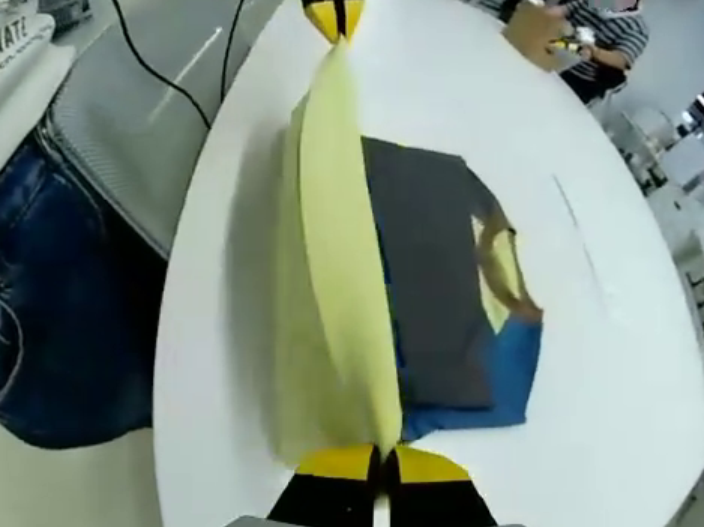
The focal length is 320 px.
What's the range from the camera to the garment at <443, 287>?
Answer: 296 mm
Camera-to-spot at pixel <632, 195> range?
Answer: 663 mm
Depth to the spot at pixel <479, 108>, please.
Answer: 524 mm
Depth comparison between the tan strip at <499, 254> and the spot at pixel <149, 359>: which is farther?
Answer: the tan strip at <499, 254>
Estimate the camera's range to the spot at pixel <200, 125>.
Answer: 332 mm
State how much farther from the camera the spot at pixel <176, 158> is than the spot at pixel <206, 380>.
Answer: 79 mm
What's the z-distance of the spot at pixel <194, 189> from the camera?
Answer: 285 mm
